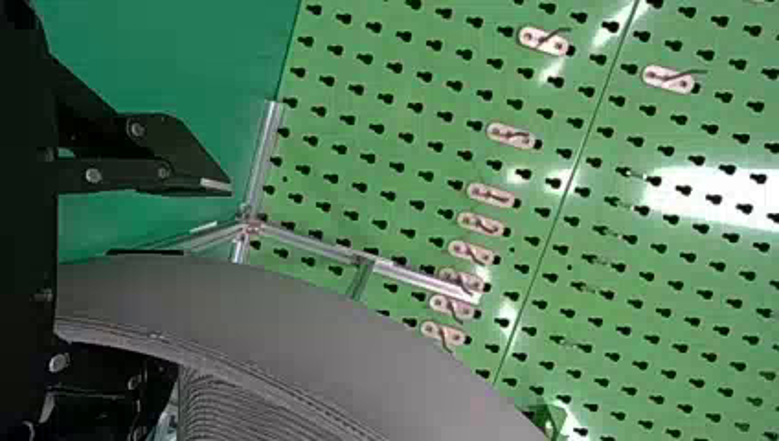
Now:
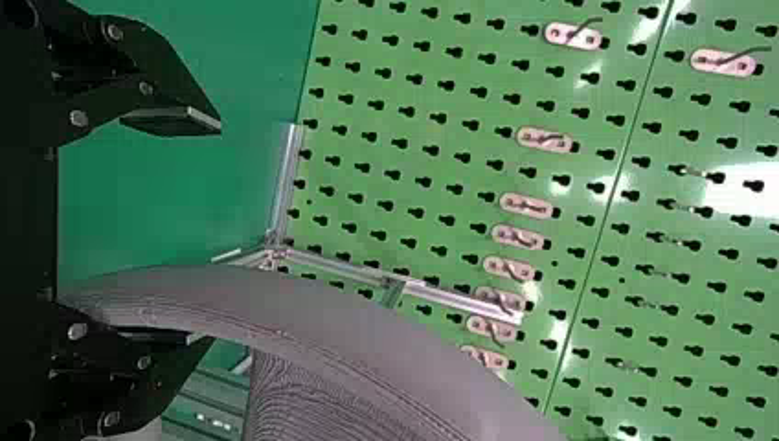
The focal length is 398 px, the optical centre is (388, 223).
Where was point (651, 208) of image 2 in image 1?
[599, 204]
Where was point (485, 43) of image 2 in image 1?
[464, 39]
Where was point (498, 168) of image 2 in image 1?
[468, 158]
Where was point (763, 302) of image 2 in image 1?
[682, 290]
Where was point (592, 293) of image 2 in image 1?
[543, 277]
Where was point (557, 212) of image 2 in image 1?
[518, 203]
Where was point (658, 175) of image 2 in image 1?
[607, 175]
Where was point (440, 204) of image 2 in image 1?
[411, 189]
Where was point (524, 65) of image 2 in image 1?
[498, 64]
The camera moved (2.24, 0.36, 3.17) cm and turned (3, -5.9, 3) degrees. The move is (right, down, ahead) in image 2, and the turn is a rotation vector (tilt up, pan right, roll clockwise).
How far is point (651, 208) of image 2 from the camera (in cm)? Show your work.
Match in image 1: (599, 204)
Lens distortion: small
Without the rotation = (599, 204) rotated by (-3, 5.9, -3) degrees = (653, 212)
Shift in y = 212 - 208 = 4 px, too small to triangulate
Depth ≈ 55.5 cm
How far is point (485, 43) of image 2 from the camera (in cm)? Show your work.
Match in image 1: (464, 39)
Lens distortion: small
Without the rotation = (464, 39) rotated by (-3, 5.9, -3) degrees = (496, 55)
Shift in y = 55 - 43 = 12 px
Pixels from centre = 55 - 223 = -168 px
Depth = (focal length × move down - pixels from centre × move ahead) / shift = (398 × 0.36 - (-168) × 3.17) / 12 = (143.28 - (-532.56)) / 12 = 675.84 / 12 = 56.3 cm
